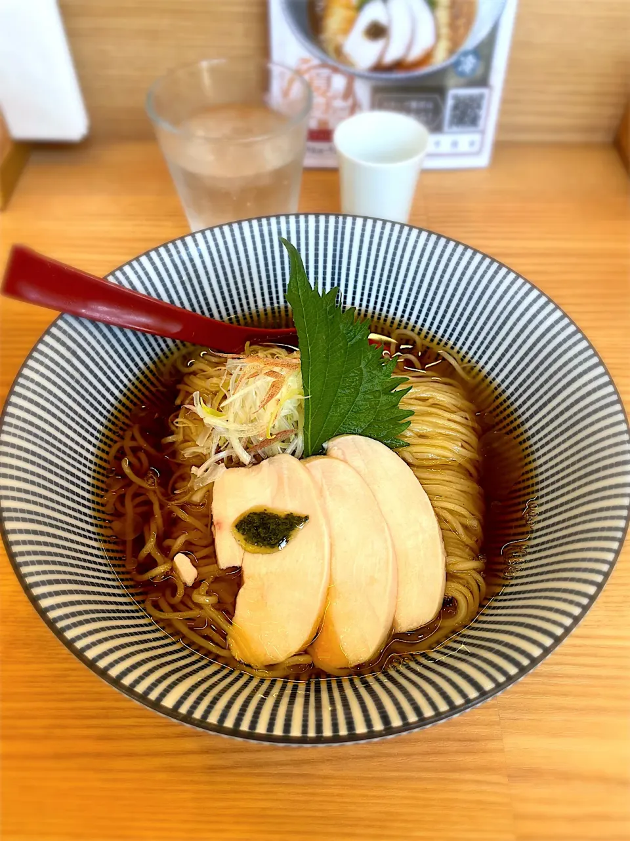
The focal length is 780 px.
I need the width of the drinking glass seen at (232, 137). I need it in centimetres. 7.3 cm
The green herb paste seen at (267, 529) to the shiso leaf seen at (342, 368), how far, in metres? 0.065 m
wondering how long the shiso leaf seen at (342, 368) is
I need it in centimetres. 8.4 cm
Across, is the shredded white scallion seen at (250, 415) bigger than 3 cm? Yes
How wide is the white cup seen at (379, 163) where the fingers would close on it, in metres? 0.047 m
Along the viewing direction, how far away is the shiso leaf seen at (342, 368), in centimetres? 28.3 cm
